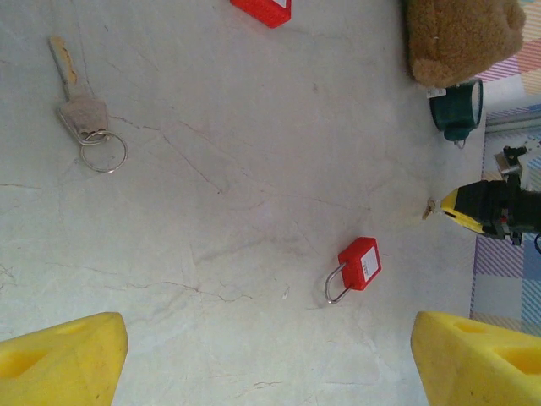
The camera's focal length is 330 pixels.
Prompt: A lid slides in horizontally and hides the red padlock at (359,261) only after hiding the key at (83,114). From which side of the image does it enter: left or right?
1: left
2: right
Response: 1: left

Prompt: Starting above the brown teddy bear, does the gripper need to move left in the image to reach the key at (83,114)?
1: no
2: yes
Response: 2: yes

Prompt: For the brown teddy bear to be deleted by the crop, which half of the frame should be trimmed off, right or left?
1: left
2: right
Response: 2: right

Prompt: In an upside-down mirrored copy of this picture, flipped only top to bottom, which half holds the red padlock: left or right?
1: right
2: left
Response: 1: right

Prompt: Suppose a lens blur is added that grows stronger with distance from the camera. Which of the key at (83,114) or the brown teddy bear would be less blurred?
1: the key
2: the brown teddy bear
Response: 1: the key

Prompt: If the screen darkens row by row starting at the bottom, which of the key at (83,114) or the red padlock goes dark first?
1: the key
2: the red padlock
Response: 2: the red padlock

